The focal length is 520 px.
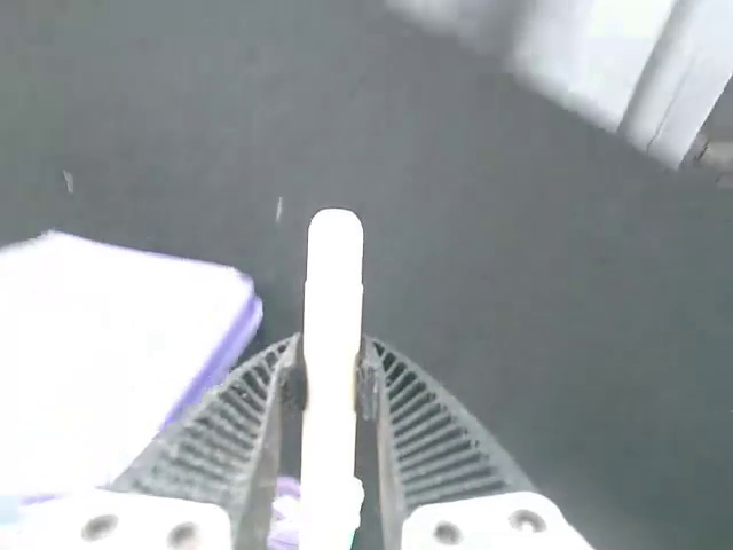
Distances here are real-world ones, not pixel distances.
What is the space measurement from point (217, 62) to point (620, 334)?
1.079 feet

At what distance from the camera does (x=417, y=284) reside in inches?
12.68

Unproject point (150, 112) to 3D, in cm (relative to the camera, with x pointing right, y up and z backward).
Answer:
(-14.8, 11.0, -37.0)

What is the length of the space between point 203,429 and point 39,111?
1.227ft

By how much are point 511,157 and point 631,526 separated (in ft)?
0.747

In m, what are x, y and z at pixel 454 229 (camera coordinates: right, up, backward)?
(0.061, 0.025, -0.333)

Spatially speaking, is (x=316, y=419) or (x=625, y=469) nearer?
(x=316, y=419)

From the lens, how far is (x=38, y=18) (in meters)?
0.406

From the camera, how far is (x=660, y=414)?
0.295m

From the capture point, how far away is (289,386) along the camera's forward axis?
11.8cm

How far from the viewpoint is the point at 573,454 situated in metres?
0.289

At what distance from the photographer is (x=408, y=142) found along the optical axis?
355mm

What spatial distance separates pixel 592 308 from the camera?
31.4 cm

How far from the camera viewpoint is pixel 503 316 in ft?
1.031

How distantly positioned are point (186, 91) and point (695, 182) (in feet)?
1.161

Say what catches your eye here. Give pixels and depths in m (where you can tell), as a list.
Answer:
- white stick [335, 288]: 0.129 m
- pouch [116, 345]

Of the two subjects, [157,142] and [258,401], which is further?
[157,142]
